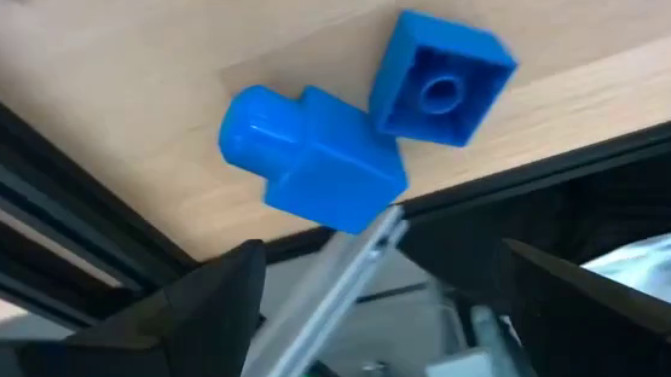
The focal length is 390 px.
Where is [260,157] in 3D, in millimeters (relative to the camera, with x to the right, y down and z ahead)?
(-21, -9, 112)

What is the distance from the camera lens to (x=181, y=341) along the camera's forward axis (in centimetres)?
6.2

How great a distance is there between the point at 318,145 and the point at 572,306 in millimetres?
71

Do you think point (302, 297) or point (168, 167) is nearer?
point (168, 167)

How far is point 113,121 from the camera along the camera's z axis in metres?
0.14

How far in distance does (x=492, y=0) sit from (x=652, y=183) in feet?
0.41

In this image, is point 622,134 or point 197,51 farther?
point 622,134

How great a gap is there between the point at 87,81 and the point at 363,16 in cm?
9.0

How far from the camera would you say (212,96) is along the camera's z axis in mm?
133

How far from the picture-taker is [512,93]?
0.453 feet

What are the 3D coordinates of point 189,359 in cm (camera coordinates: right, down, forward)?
(-2.4, 2.8, 6.5)

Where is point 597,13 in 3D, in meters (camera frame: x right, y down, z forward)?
(0.081, -0.054, 0.118)

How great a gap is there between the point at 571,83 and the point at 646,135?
4.8cm

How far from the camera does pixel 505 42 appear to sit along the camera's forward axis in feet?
0.41

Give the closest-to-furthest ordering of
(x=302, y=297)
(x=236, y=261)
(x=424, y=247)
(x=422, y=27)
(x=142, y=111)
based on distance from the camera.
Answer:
(x=236, y=261) < (x=422, y=27) < (x=142, y=111) < (x=302, y=297) < (x=424, y=247)

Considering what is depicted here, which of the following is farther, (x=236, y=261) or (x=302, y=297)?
(x=302, y=297)

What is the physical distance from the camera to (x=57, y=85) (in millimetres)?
126

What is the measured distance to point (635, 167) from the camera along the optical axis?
165 millimetres

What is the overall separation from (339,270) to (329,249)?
0.01 meters

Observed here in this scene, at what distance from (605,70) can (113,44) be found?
0.528 feet

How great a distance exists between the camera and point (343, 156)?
112 millimetres

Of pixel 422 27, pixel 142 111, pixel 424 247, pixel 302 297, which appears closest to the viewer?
pixel 422 27

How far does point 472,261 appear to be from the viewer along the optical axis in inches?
8.44
